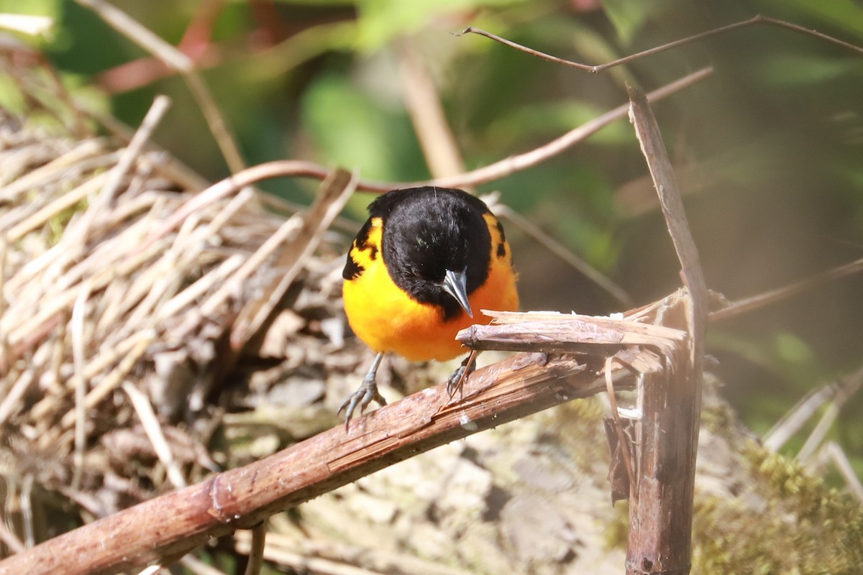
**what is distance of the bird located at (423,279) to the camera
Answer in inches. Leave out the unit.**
15.7

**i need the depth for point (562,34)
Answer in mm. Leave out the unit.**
479

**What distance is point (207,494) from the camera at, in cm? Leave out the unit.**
34.7

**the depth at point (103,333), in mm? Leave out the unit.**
460

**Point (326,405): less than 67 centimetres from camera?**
yes

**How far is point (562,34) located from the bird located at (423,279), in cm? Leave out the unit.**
14.0

